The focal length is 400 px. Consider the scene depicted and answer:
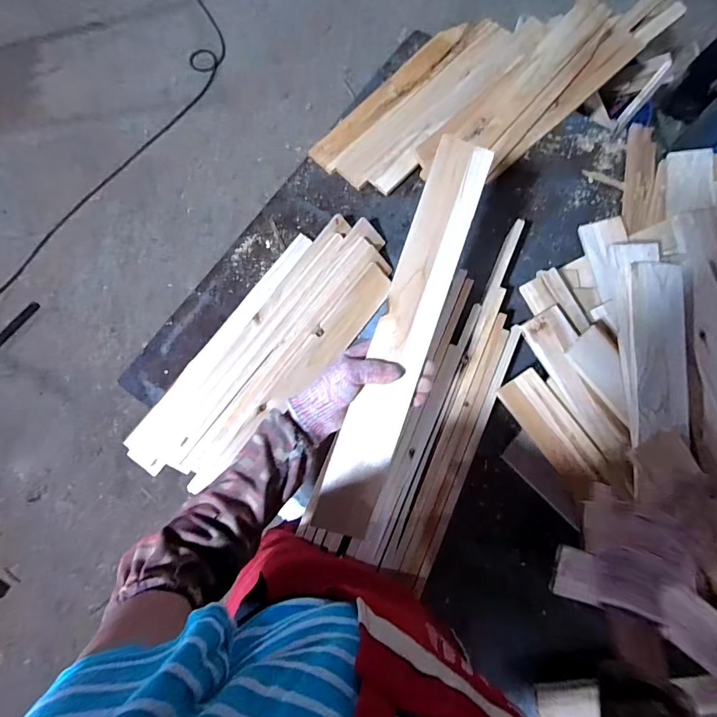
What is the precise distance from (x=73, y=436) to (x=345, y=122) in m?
1.355

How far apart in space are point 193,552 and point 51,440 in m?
1.400

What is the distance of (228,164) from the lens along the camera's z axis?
1.572m

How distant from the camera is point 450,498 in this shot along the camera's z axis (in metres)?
0.632

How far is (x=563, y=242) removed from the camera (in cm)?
77.5

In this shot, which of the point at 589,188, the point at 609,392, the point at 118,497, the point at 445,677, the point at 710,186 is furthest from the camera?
the point at 118,497

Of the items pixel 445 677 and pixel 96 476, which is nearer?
pixel 445 677

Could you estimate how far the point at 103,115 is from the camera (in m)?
1.617

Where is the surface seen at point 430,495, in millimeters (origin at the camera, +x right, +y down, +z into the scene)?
(113, 214, 634)

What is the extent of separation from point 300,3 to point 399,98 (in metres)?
1.324

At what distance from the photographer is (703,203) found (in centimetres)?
69.5

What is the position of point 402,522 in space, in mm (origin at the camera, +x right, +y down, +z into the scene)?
(68, 255, 628)

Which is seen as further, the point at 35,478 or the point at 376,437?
the point at 35,478

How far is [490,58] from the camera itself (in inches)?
32.87

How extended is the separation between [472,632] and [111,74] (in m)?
2.201

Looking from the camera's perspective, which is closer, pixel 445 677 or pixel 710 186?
pixel 445 677

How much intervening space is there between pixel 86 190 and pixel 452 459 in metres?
1.733

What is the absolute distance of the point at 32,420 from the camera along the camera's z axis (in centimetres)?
142.3

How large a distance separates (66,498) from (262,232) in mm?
1164

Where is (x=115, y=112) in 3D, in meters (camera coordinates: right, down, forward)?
(-0.973, -0.986, 1.622)

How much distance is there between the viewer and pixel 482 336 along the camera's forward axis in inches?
26.83

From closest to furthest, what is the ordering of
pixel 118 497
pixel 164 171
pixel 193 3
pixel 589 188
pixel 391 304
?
pixel 391 304
pixel 589 188
pixel 118 497
pixel 164 171
pixel 193 3

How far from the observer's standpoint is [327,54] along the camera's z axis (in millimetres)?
1619
